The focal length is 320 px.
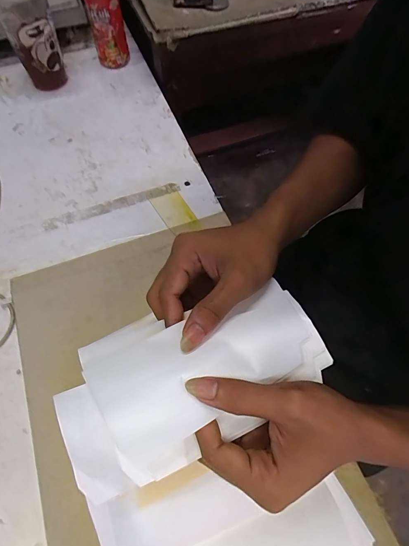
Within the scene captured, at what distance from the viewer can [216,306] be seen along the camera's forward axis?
0.783ft

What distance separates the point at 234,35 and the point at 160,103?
16.1cm

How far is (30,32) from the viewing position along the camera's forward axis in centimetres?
48.2

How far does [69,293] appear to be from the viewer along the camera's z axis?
1.248ft

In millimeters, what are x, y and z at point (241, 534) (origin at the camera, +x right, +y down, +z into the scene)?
(31, 221, 271)

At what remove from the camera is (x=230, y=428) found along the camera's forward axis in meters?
0.23

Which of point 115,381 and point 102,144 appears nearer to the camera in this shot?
point 115,381

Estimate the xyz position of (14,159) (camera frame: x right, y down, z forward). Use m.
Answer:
(-0.295, -0.175, 0.497)

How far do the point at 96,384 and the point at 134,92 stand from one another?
0.53 metres

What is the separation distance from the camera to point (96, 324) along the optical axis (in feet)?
1.18

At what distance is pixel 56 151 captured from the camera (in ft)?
1.63

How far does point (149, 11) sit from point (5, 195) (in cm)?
35.9

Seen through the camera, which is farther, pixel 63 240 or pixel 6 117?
pixel 6 117

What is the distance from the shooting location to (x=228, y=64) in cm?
59.1

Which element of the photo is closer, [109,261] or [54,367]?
[54,367]

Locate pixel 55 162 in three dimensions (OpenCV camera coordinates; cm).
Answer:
(-22.7, -16.6, 48.8)

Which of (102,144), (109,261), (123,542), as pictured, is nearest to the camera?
(123,542)

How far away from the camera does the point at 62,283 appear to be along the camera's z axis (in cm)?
38.7

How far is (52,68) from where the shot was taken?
541mm

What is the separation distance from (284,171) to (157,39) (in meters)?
1.07

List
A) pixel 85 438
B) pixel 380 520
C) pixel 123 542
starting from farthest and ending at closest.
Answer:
pixel 380 520 → pixel 123 542 → pixel 85 438

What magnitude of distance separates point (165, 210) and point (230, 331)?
23.9cm

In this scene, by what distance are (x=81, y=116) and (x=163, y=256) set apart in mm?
303
